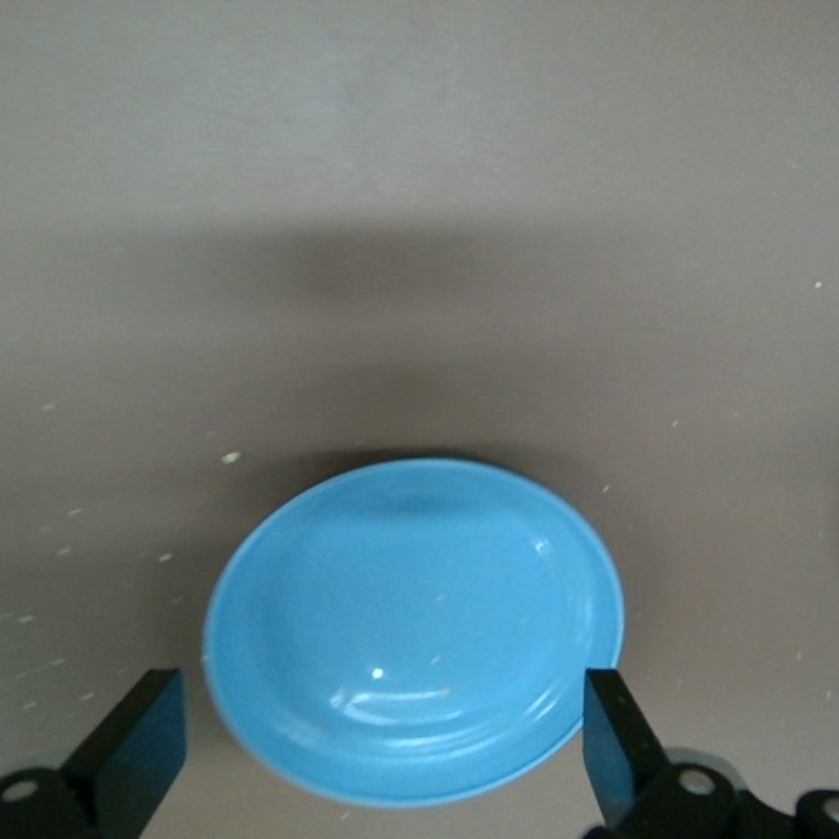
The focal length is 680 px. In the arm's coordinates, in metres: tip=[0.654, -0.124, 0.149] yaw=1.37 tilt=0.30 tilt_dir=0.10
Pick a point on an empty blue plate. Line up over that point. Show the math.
Empty blue plate: at (415, 612)
Going straight down, the gripper lands at: (373, 435)
Offset right in the picture: about 0.016 m
Offset up in the picture: about -0.094 m
Picture right, in the arm's axes = (cos(yaw), sin(yaw)) = (cos(1.37), sin(1.37)) = (0.199, 0.980)
Picture up, in the arm's axes = (-sin(yaw), cos(yaw)) = (-0.980, 0.199)
Move = offset right * picture right + offset up * picture up = 0.016 * (0.199, 0.980) + (-0.094) * (-0.980, 0.199) = (0.095, -0.003) m
Target = tip + move = (0.654, -0.124) + (0.095, -0.003) = (0.749, -0.127) m
Length of the move = sqrt(0.095^2 + (-0.003)^2) = 0.095 m
Already lined up (within 0.02 m)? 0.095 >= 0.02, so no
